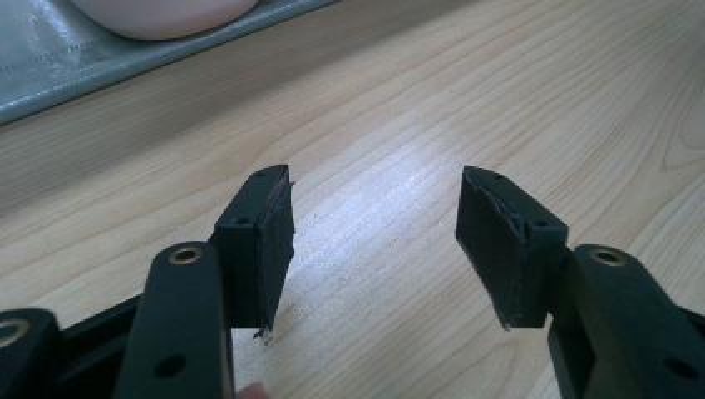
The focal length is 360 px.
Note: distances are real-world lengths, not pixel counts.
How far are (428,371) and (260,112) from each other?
135mm

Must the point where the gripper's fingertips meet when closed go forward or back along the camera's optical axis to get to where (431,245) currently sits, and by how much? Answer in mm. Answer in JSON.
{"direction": "forward", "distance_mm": 45}

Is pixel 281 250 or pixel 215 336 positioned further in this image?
pixel 281 250

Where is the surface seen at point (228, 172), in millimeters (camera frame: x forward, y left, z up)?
(157, 54, 12)

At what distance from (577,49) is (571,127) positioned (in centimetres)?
7.7

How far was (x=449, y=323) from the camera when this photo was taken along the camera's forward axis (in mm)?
138

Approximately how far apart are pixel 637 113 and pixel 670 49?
88 millimetres

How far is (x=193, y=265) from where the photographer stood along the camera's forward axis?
0.072 meters

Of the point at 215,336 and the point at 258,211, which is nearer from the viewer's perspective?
the point at 215,336

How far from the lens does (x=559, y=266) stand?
75mm

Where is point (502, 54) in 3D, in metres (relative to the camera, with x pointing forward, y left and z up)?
(0.224, -0.094, 0.091)

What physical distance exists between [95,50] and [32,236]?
95 millimetres

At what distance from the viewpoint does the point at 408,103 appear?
19.1 cm

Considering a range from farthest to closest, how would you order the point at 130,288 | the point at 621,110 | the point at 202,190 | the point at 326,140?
1. the point at 621,110
2. the point at 326,140
3. the point at 202,190
4. the point at 130,288

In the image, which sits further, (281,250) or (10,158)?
(10,158)

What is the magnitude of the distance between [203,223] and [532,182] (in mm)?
153

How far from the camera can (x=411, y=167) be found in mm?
171

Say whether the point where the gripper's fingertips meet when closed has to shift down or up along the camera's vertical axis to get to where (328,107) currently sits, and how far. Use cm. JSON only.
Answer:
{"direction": "up", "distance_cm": 4.2}

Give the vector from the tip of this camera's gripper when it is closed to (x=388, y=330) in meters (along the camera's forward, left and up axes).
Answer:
(0.026, -0.008, -0.053)

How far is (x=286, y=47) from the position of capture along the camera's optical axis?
200mm

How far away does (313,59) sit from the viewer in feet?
0.650

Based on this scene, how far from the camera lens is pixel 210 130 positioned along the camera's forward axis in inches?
6.53

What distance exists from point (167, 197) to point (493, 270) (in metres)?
0.126

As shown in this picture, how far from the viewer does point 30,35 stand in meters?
0.175

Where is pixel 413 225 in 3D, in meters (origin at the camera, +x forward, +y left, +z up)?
(0.156, -0.026, -0.011)

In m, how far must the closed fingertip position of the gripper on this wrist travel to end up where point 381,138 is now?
0.075

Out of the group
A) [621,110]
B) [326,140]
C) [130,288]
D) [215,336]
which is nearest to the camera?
[215,336]
